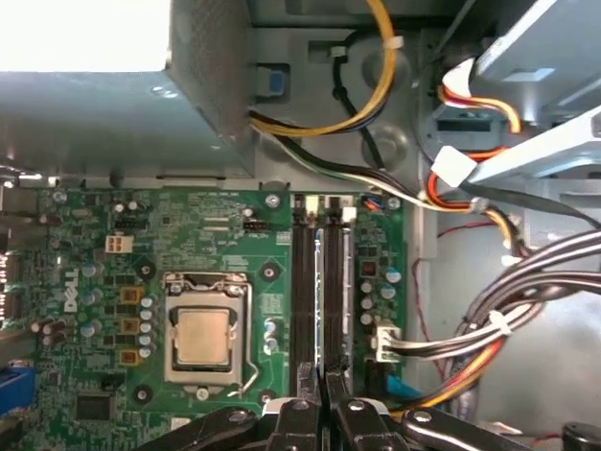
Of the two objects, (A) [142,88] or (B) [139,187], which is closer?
(A) [142,88]

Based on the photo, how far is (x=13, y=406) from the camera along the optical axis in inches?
8.38

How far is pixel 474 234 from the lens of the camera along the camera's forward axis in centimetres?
24.3

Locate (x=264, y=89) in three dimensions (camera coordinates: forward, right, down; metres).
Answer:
(0.245, -0.023, -0.087)

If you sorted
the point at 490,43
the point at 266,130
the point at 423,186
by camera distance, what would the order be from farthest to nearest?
the point at 423,186 > the point at 266,130 > the point at 490,43

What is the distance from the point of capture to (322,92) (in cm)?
24.6

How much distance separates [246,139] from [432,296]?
151mm

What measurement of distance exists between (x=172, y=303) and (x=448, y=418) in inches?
6.74

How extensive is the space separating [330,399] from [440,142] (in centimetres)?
18.0

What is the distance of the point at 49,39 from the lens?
0.302 feet

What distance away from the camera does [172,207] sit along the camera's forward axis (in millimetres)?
233

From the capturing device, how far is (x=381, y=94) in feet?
0.59

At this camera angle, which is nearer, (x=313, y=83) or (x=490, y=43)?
(x=490, y=43)

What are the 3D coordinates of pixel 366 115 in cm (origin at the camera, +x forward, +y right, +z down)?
(18.9, 3.3, -5.4)

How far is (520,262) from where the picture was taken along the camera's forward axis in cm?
17.6

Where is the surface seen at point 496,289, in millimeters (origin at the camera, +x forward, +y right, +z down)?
(178, 92, 30)

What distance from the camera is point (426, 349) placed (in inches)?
7.21

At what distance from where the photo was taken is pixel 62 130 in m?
0.14

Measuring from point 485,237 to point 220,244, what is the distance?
16.8cm

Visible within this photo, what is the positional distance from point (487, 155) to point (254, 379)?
17.4 centimetres

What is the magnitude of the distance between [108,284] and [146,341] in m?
0.04

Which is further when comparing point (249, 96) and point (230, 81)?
point (249, 96)

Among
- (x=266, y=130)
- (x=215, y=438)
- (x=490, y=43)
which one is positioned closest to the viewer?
(x=215, y=438)
